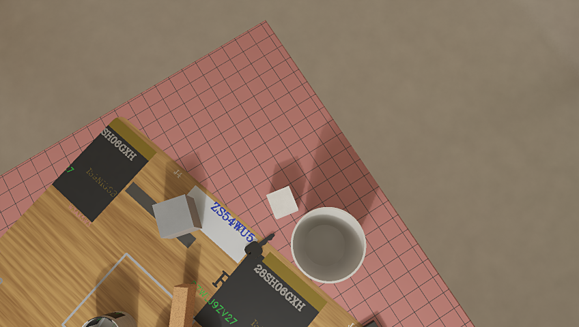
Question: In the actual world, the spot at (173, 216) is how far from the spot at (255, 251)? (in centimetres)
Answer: ~12.7 centimetres

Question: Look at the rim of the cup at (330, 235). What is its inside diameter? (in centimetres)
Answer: ~8.7 centimetres

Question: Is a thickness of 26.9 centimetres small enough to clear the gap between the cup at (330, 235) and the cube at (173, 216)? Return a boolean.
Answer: False

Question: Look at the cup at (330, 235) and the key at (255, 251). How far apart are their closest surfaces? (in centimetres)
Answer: ~3.9 centimetres

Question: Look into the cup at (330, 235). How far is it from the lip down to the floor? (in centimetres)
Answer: ~9.5 centimetres

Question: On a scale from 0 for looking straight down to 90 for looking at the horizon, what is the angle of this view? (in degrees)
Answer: ~12°

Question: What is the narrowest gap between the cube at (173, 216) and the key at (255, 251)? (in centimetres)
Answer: ~7.0 centimetres

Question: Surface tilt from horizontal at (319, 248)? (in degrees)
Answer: ~0°

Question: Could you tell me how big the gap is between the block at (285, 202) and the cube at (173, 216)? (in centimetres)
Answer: ~10.7 centimetres

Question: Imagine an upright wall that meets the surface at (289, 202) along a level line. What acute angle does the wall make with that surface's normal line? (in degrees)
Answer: ~0°

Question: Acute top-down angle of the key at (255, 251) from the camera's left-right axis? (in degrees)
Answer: ~37°

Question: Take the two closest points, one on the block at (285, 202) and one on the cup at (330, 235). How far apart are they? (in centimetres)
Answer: ~2.1 centimetres

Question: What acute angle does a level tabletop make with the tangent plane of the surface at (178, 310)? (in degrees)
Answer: ~0°

